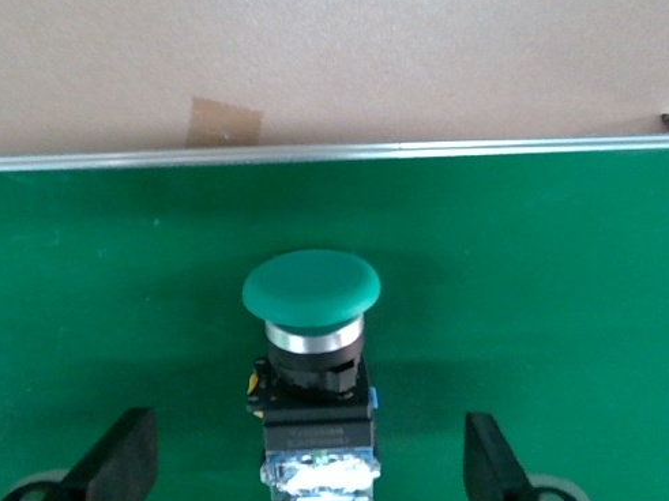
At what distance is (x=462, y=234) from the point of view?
0.17 metres

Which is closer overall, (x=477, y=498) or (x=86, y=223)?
(x=477, y=498)

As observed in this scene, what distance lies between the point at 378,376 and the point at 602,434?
8.8cm

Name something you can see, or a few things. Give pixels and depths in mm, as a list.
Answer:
- green button [312, 369]: 147 mm

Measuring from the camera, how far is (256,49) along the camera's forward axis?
210mm

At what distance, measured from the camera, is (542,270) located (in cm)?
17.0

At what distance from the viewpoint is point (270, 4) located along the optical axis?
204 millimetres

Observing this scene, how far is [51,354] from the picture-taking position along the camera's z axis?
6.88 inches

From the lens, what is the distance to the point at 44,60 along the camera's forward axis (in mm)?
210

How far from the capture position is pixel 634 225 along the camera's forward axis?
0.17m

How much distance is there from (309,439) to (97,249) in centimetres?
8.6

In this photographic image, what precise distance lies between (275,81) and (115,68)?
0.07 m

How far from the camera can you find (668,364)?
183 millimetres

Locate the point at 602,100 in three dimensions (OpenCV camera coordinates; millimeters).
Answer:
(115, -64, 219)

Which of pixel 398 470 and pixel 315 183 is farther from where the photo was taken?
pixel 398 470

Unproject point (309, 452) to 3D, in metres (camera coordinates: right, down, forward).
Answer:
(-0.007, 0.058, 0.153)

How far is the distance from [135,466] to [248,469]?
59 millimetres
